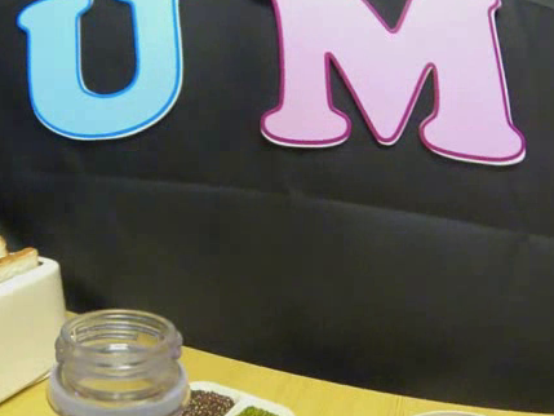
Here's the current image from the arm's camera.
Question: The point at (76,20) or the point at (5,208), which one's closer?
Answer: The point at (76,20).

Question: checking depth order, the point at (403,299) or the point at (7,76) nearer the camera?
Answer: The point at (403,299).

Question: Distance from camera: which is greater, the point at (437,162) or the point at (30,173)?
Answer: The point at (30,173).

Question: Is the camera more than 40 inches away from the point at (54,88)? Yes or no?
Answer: No.

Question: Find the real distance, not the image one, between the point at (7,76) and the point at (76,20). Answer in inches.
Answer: 7.4 inches.

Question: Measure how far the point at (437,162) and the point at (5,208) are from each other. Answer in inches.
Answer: 28.2 inches.

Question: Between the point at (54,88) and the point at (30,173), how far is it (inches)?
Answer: 7.0 inches.

